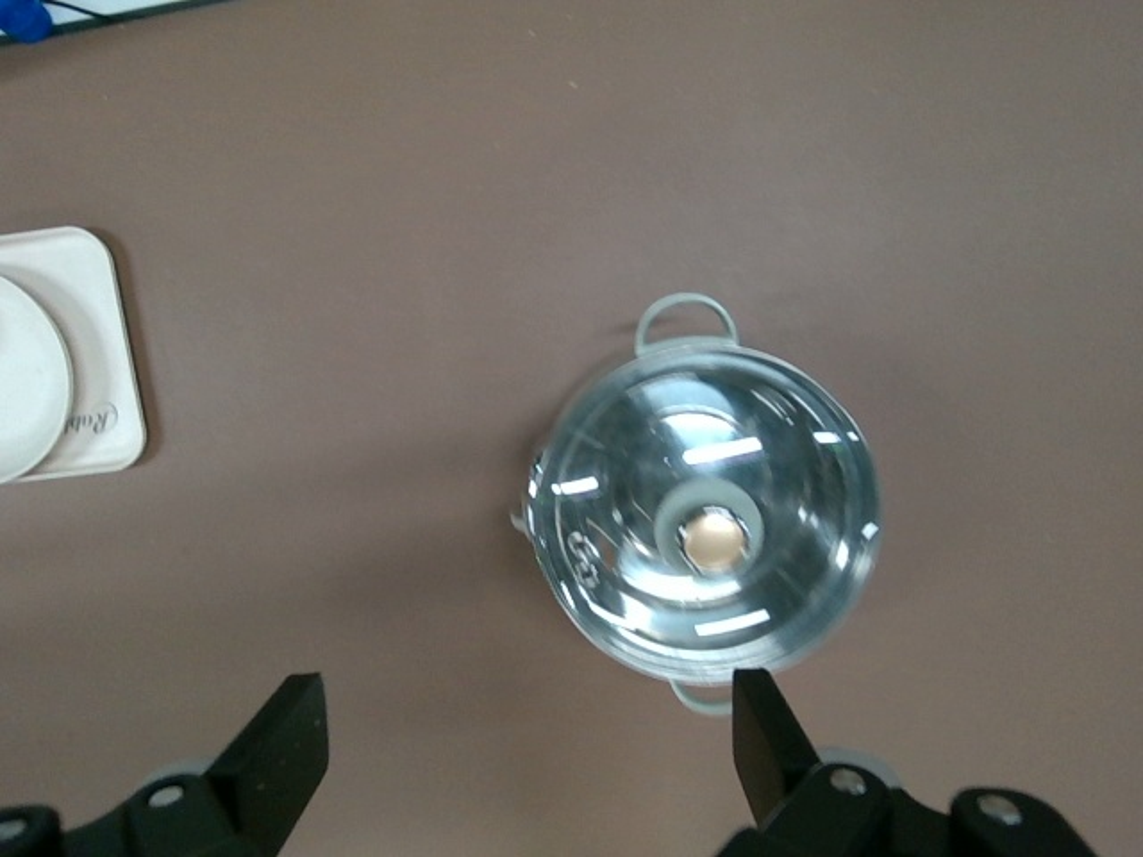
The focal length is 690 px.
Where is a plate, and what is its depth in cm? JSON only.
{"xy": [27, 384], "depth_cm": 63.6}
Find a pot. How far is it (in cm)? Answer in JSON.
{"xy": [688, 599], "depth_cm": 54.9}
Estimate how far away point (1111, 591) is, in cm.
60.2
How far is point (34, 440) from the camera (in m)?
0.641
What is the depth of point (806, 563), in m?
0.517
